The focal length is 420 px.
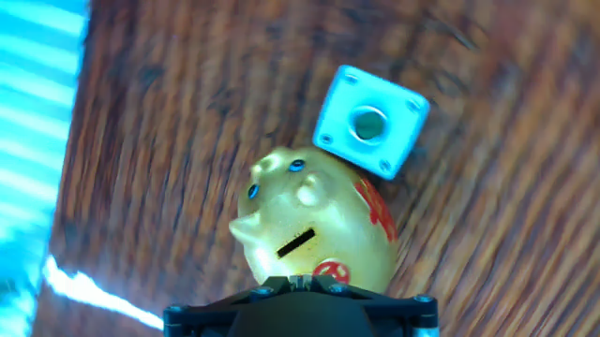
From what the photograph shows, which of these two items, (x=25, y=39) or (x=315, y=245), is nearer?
(x=315, y=245)

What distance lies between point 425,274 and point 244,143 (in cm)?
23.5

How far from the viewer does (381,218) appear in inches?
13.86

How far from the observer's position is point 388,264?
0.352 meters

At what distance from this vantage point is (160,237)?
484 mm

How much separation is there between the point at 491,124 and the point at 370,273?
0.189 meters

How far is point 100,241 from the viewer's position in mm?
498

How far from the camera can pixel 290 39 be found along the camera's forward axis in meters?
0.409

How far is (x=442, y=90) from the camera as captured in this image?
1.316ft

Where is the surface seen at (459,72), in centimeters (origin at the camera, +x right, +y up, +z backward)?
(14.5, 9.5, -39.5)

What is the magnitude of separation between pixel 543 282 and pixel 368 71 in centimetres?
27.6

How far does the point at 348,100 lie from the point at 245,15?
148 millimetres

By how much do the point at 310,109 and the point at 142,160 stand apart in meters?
0.195

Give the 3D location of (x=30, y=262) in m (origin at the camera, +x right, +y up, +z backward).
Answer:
(-0.335, -0.108, -0.520)

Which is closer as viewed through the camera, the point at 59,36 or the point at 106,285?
the point at 59,36

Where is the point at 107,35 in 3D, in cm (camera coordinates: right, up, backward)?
(-20.0, 14.3, -43.4)

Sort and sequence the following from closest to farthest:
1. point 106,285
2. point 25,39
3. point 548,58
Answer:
point 548,58
point 25,39
point 106,285

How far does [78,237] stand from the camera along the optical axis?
501 millimetres

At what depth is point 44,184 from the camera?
0.490 meters

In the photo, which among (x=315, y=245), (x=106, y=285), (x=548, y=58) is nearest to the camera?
(x=315, y=245)

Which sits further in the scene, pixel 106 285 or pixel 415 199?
pixel 106 285

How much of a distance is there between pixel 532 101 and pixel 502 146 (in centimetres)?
4.8

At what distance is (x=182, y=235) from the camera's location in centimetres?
47.9
